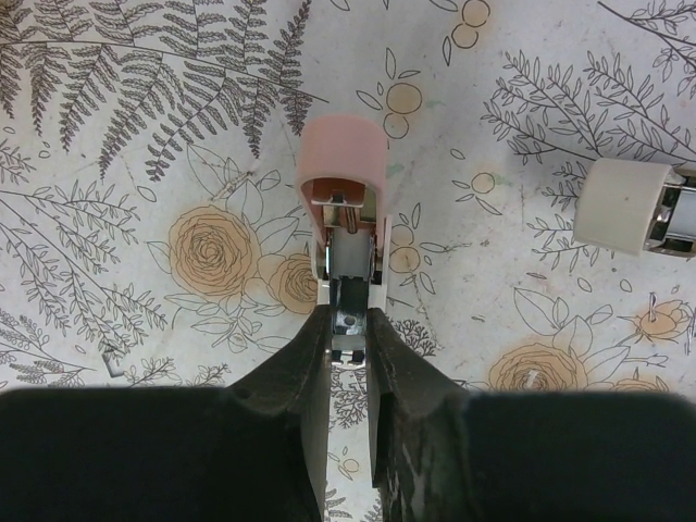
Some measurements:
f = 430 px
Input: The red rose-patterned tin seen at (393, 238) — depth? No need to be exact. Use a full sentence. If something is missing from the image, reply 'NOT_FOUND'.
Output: NOT_FOUND
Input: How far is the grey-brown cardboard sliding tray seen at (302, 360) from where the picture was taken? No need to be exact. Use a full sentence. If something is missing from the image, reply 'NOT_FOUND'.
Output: NOT_FOUND
Input: Can the camera see the stapler right now? True or false?
Output: True
